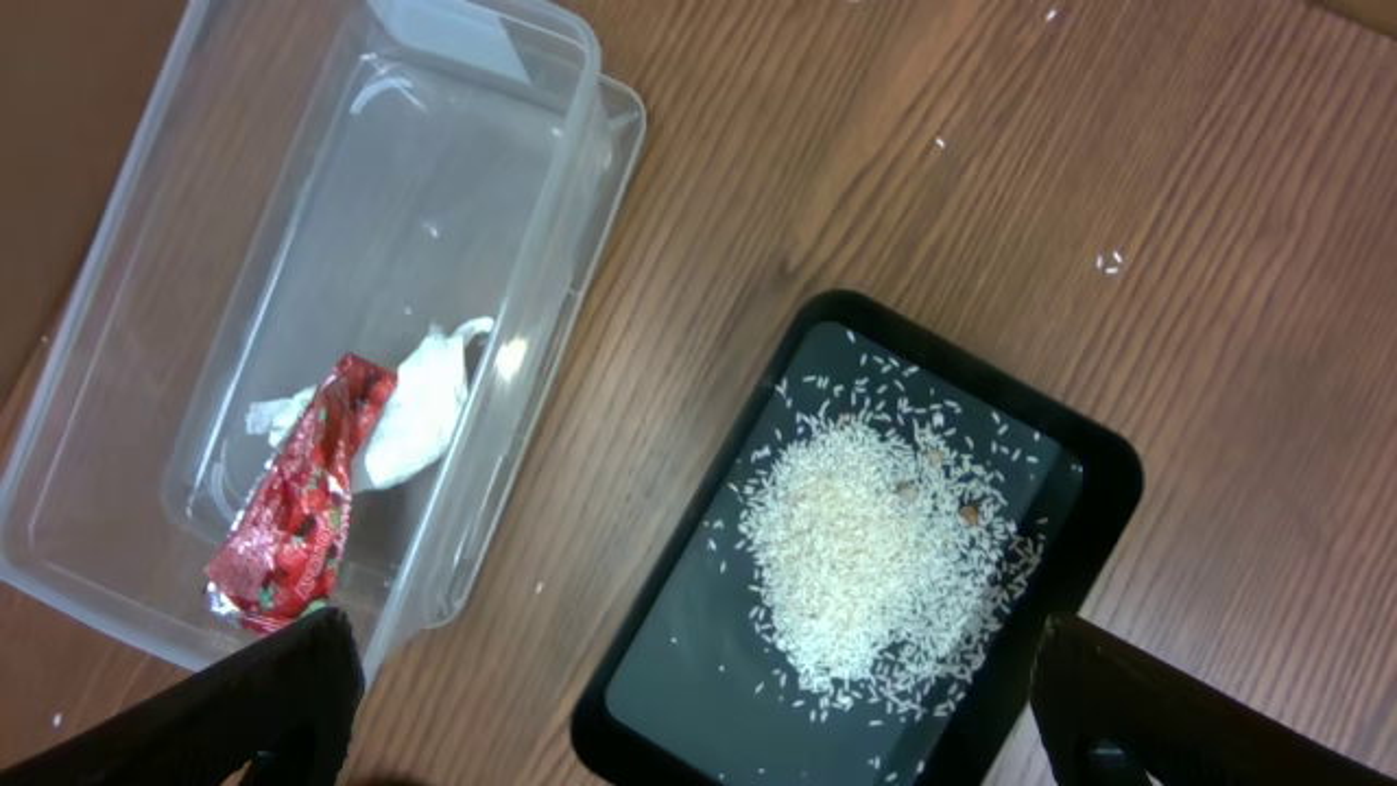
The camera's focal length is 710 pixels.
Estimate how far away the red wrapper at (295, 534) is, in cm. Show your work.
True size ≈ 13.0 cm
Edges: (242, 622), (394, 374)
Size in pixels = √((394 − 242)² + (622 − 374)²) = 291 px
Distance from the camera = focal length × true size ÷ size in pixels = 710 × 13.0 ÷ 291 = 31.7 cm
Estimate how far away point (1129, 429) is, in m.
0.373
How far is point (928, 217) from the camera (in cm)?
38.5
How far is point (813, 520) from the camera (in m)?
0.380
